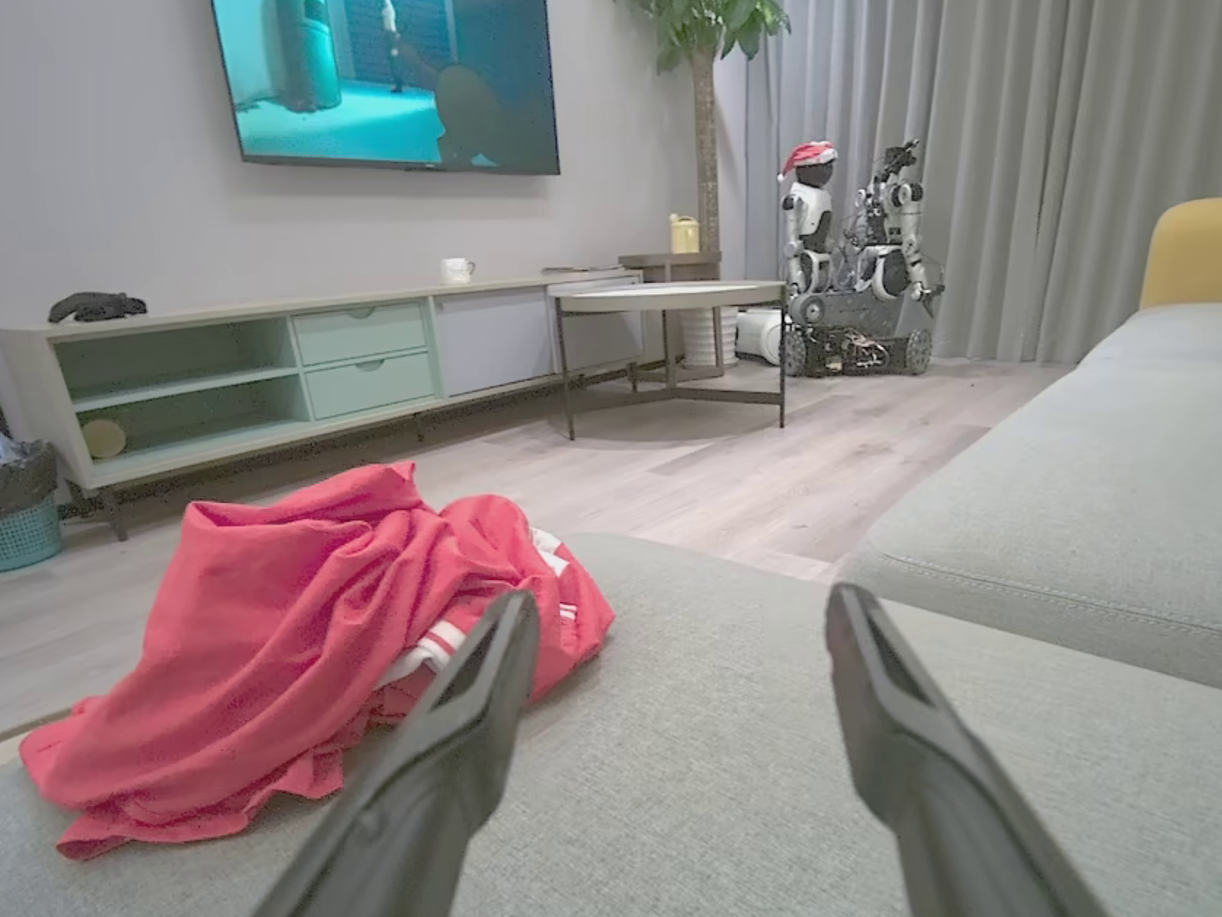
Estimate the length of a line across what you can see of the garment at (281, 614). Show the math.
Actual span: about 12.5 cm
Opposite edges: (230, 504), (345, 750)
Span in pixels = sqrt((345 - 230)^2 + (750 - 504)^2) = 272 px
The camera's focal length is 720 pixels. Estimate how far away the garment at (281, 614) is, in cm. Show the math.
Depth = focal length * actual span / span in pixels = 720 * 12.5 / 272 = 33.1 cm
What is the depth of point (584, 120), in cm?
295.4
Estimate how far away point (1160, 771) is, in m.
0.290
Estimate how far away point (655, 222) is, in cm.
340.8
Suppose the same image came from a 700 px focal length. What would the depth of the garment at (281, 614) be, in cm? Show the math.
Depth = focal length * actual span / span in pixels = 700 * 12.5 / 272 = 32.2 cm
